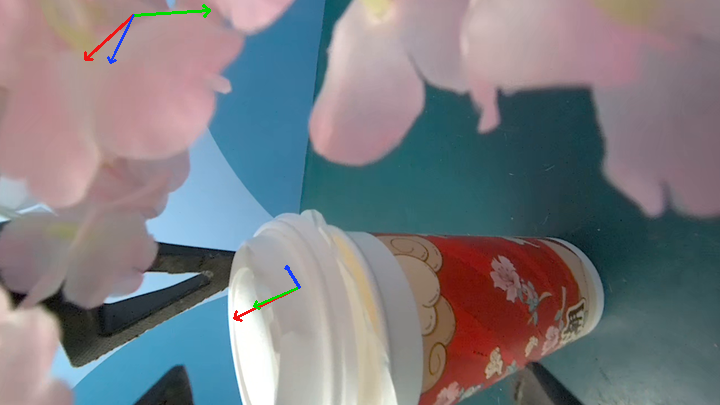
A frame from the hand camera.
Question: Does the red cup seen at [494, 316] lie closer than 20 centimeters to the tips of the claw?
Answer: yes

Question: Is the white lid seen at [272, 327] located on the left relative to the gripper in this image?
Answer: yes

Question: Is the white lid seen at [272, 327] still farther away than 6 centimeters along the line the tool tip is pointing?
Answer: no

